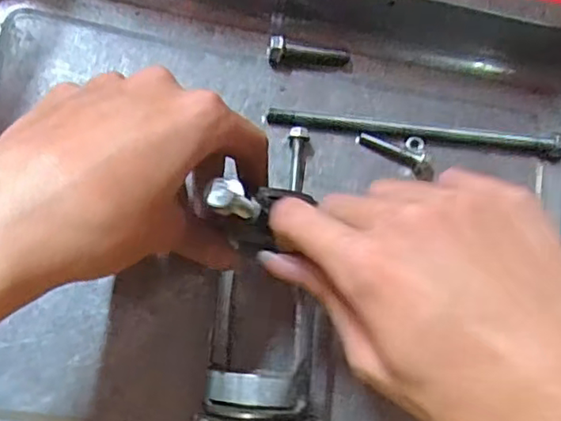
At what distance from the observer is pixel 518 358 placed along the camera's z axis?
19.2cm

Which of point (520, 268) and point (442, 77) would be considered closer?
point (520, 268)

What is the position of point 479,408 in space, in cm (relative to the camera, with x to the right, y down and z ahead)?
(6.3, 6.3, 19.5)

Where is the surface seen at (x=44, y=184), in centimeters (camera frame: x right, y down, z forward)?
(-7.2, -0.8, 18.5)

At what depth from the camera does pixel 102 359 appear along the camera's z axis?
0.971ft

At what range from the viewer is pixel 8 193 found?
181 millimetres

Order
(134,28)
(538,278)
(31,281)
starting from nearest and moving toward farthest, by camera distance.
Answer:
(31,281) < (538,278) < (134,28)

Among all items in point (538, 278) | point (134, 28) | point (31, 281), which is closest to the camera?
point (31, 281)

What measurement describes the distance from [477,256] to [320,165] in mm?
141

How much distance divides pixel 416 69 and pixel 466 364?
0.203 m

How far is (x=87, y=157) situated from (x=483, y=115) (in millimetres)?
240

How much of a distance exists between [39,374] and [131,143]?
15.1 centimetres

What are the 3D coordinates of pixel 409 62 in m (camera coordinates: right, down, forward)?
(0.074, -0.084, 0.352)

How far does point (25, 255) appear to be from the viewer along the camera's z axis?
17.7 centimetres

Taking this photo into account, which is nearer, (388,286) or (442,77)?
(388,286)

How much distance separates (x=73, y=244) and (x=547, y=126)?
0.940ft

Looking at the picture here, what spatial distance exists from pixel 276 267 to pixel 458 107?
0.164 metres

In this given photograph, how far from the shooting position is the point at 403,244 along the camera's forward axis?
208 millimetres

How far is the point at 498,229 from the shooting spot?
0.211m

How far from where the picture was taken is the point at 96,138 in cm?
20.1

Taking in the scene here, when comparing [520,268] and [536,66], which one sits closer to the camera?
[520,268]

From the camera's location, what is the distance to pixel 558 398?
7.34 inches

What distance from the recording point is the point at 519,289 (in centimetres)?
20.0
